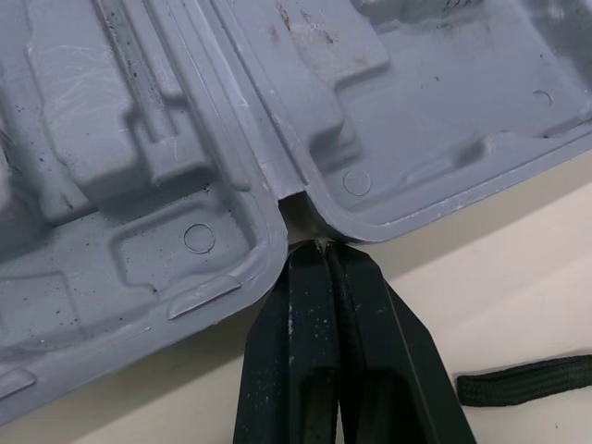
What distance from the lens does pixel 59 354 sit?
69 mm

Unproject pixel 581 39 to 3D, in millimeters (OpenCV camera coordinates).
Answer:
(100, -65, 124)

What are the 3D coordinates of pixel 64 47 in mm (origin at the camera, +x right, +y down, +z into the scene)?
(-56, -44, 88)

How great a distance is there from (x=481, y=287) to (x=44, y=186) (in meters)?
0.12

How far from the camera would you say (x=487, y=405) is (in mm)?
99

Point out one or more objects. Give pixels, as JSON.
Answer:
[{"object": "hinge notch", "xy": [293, 210]}]

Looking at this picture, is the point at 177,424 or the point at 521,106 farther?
the point at 521,106

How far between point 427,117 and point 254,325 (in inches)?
3.42

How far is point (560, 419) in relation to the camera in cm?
10.1

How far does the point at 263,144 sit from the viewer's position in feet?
0.28

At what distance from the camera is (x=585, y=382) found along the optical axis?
10.2 cm

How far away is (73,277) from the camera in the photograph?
0.09 meters

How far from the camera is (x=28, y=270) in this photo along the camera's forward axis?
0.294 ft

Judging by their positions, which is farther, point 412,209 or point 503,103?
point 503,103

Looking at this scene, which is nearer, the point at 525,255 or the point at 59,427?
the point at 59,427

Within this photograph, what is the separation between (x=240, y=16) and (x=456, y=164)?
0.07 m

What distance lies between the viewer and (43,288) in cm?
8.9

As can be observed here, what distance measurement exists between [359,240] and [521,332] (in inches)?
2.54
